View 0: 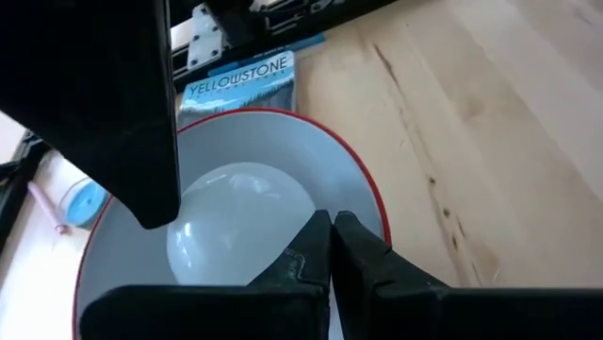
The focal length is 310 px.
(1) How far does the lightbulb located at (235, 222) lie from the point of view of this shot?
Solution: About 0.13 m
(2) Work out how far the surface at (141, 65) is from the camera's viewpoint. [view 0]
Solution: About 0.07 m
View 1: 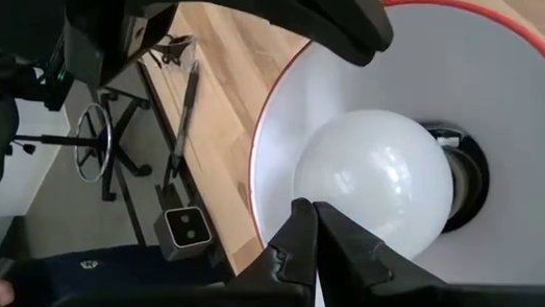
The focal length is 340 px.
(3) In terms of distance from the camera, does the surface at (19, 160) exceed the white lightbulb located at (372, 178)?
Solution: Yes
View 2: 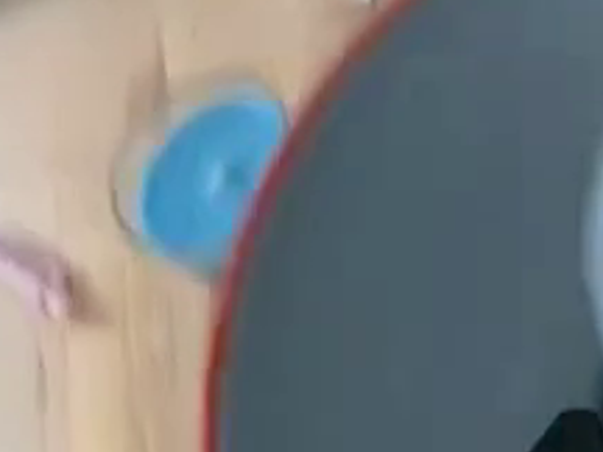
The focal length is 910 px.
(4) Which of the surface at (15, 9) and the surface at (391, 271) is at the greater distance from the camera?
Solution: The surface at (15, 9)
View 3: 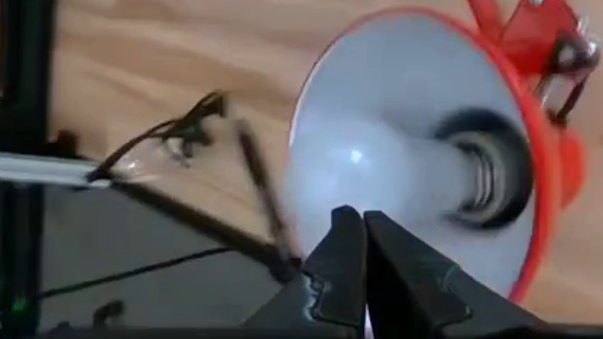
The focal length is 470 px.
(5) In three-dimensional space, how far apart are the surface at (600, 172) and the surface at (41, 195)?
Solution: About 0.55 m
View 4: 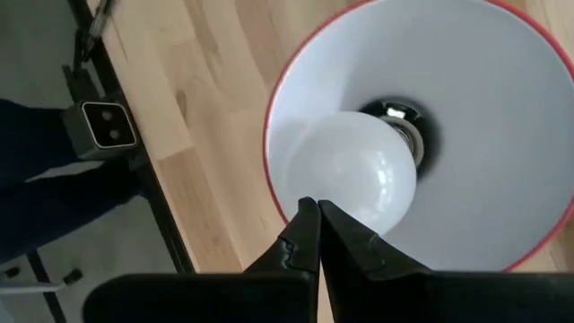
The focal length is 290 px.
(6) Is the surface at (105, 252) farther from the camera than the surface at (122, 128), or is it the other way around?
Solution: The surface at (105, 252)
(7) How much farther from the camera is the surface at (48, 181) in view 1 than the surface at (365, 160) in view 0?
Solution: 2.58 m
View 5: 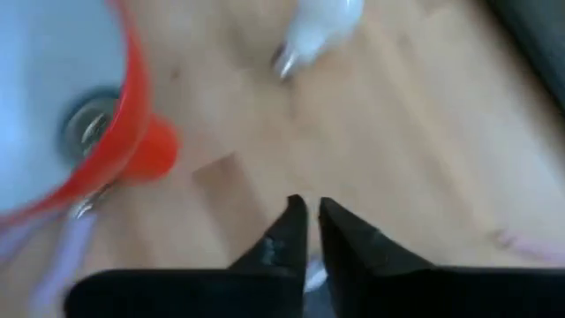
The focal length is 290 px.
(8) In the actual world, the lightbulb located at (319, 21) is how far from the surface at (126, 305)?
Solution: About 0.27 m
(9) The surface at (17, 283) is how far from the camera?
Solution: About 0.23 m
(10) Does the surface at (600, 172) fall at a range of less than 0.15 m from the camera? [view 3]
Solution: No
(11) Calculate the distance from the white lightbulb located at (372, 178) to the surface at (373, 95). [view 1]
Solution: About 0.06 m
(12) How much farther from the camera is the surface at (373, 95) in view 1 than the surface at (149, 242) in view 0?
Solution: 0.03 m
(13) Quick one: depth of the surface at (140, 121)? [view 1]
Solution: About 1.95 m
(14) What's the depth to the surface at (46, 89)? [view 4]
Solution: About 1.22 m
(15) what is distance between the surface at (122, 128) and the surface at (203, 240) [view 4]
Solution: About 0.13 m
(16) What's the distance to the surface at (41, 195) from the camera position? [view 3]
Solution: About 0.55 m
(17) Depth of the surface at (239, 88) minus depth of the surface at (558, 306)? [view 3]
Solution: About 0.10 m
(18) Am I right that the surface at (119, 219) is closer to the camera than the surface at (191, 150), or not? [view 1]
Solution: No
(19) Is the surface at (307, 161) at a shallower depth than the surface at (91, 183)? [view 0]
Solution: Yes
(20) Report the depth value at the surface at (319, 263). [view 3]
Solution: About 0.08 m
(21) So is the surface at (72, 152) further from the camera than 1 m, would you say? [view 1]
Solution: Yes
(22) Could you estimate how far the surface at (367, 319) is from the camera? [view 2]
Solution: About 0.15 m
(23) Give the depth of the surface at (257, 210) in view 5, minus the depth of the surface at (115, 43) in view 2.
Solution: -0.07 m
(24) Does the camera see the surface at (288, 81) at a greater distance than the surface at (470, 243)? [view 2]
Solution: Yes
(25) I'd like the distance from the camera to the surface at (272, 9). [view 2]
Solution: About 0.29 m
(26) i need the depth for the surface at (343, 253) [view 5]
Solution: About 0.07 m
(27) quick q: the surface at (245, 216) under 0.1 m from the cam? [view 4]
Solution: No
